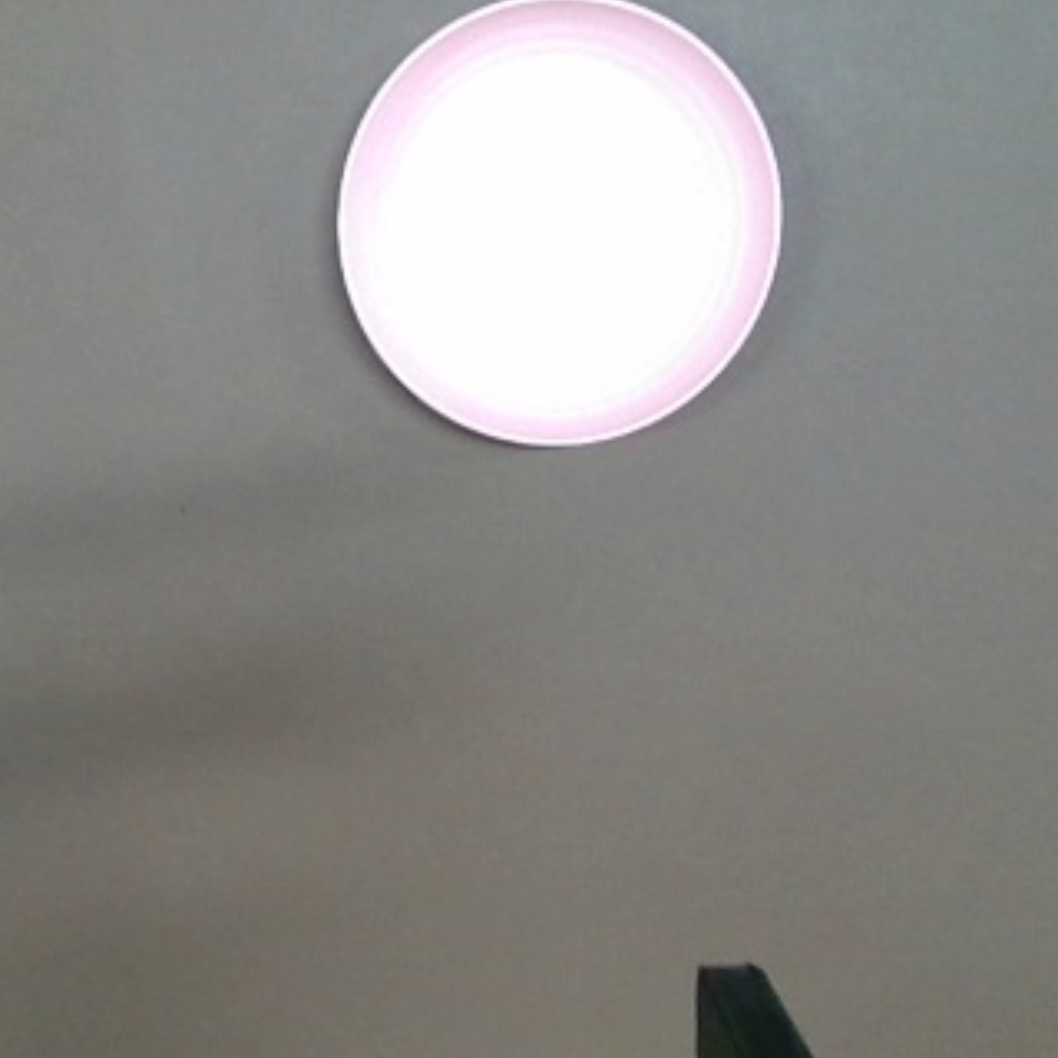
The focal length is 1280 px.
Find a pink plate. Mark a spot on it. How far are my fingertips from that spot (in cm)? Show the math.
Where the fingertips would meet: at (320, 990), depth ≈ 16.4 cm
Pink plate: at (563, 173), depth ≈ 57.9 cm
Ahead = object depth − fingertip depth = 57.9 − 16.4 = 41.5 cm
Right of the fingertips ≈ 8.3 cm
Down from the fingertips ≈ -21.9 cm
Distance = √(ahead² + right² + down²) = √(41.5² + 8.3² + (-21.9)²) = 47.7 cm
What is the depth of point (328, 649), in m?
0.634
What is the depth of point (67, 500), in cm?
62.1
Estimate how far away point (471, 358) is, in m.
0.595
